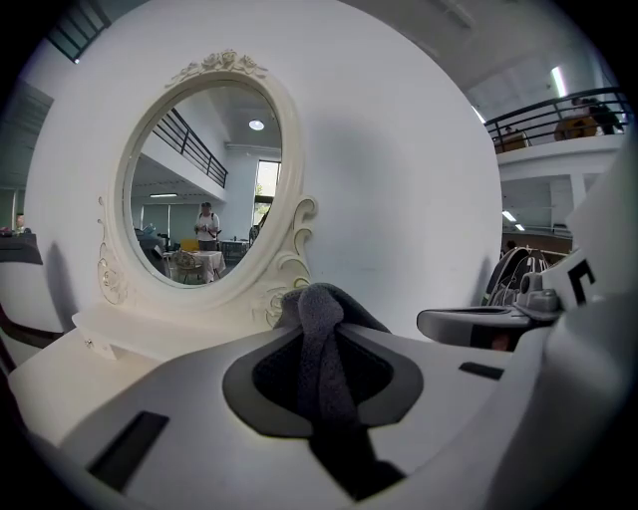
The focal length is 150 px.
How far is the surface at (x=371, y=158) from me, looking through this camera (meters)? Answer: 0.371 m
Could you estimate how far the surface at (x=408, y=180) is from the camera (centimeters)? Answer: 40.7 cm
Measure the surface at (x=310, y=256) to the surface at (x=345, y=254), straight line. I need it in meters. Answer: 0.094 m
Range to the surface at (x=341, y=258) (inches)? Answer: 15.4 in
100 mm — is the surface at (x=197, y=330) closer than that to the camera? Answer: nope
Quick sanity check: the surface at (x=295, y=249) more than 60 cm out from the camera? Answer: nope
